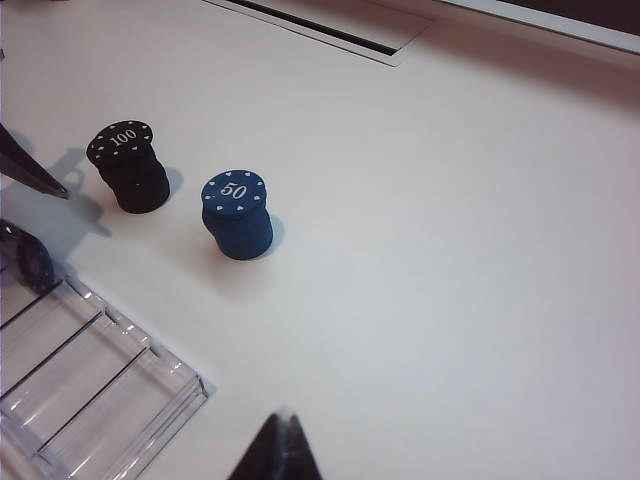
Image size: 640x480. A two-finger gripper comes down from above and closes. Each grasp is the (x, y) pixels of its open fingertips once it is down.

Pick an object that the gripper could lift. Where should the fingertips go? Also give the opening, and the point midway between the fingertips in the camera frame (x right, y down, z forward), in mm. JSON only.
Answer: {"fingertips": [[87, 191], [178, 157]], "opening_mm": 66, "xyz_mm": [-139, -47, 331]}

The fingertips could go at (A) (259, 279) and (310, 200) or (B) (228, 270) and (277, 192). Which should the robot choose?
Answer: B

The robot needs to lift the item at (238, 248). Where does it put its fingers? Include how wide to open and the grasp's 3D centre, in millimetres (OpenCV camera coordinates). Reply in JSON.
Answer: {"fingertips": [[190, 239], [287, 213]], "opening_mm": 64, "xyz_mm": [-56, -8, 296]}

